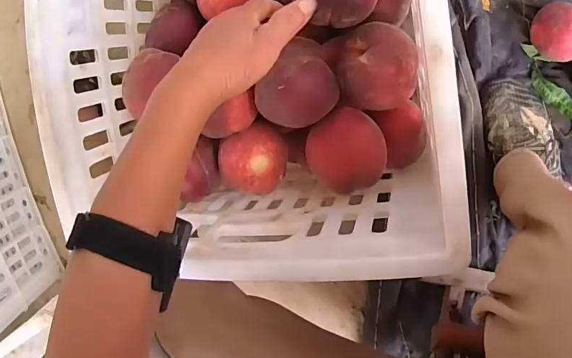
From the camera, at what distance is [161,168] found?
0.825ft

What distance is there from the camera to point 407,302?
627 mm

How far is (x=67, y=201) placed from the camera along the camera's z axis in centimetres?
36.2

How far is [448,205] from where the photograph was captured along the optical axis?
274mm

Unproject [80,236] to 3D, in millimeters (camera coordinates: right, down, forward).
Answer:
(-117, 34, 226)

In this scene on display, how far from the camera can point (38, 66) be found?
0.33m

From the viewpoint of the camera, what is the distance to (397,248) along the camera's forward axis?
1.004 ft

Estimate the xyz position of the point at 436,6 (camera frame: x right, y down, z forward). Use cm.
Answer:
(8.8, -10.3, 23.6)

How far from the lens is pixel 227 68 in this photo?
279 mm

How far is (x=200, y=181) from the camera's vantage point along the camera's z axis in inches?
17.83

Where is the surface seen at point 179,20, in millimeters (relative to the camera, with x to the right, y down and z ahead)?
(-125, -168, 456)

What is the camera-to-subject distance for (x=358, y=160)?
1.294 feet
